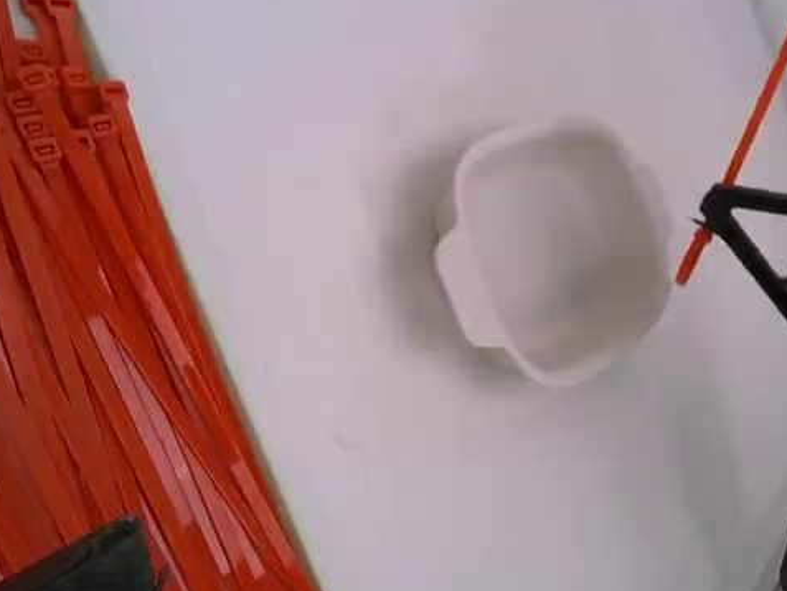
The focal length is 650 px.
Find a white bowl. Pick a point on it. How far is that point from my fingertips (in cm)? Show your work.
Where the fingertips would meet: pixel (469, 548), depth ~ 9.5 cm
White bowl: pixel (553, 218), depth ~ 43.8 cm
Ahead = object depth - fingertip depth = 43.8 - 9.5 = 34.3 cm
Right of the fingertips ~ 5.9 cm
Down from the fingertips ~ -10.0 cm
Distance = sqrt(ahead**2 + right**2 + down**2) = sqrt(34.3**2 + 5.9**2 + (-10.0)**2) = 36.2 cm
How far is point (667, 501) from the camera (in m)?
0.472
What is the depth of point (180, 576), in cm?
23.1
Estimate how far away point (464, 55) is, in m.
0.412
